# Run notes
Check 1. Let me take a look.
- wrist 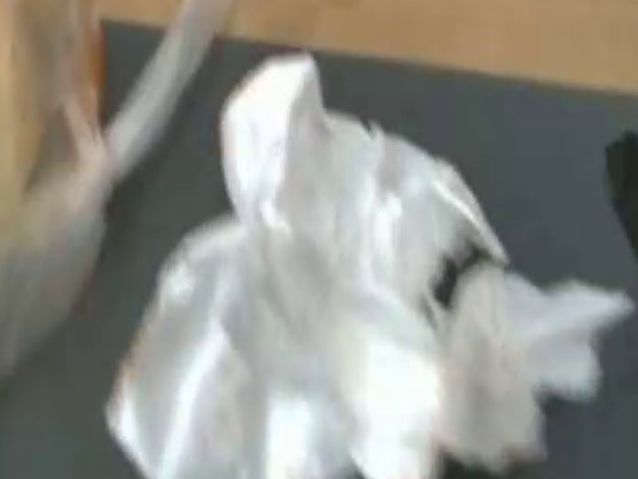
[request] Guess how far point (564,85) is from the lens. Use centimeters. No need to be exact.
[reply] 25
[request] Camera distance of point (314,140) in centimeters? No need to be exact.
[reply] 17
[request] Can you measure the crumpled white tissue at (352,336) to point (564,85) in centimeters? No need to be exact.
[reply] 13
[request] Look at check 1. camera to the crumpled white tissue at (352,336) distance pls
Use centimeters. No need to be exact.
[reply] 16
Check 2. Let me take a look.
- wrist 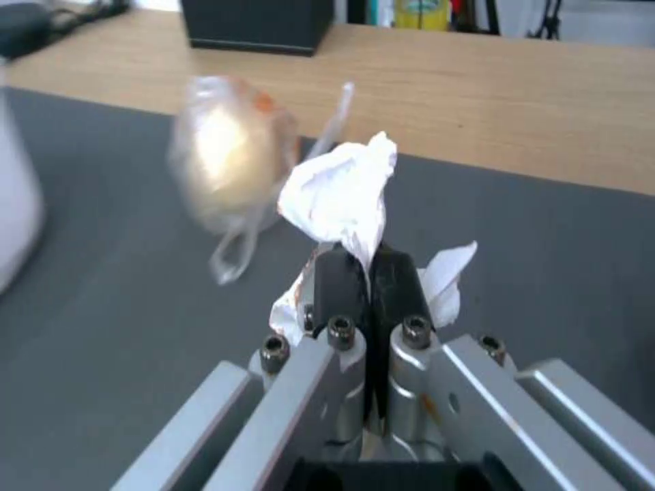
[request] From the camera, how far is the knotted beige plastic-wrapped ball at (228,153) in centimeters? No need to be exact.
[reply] 23
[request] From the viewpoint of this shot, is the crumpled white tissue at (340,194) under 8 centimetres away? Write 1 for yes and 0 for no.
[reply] 0
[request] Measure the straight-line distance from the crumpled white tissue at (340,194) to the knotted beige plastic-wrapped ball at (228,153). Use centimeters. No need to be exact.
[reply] 13
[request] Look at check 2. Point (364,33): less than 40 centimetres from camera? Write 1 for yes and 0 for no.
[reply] 0
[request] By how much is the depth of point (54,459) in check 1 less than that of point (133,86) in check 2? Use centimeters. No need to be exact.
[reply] 28
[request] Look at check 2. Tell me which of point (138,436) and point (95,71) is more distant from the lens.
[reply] point (95,71)
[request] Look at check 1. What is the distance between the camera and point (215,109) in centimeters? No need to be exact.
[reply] 23
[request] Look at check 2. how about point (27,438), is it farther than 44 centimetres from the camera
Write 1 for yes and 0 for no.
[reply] 0
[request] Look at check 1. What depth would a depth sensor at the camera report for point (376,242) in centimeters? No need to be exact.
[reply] 16
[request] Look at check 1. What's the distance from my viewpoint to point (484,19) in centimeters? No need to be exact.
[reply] 27
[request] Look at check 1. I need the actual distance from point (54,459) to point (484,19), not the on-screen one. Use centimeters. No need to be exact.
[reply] 18
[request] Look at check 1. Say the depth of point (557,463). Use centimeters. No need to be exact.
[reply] 18
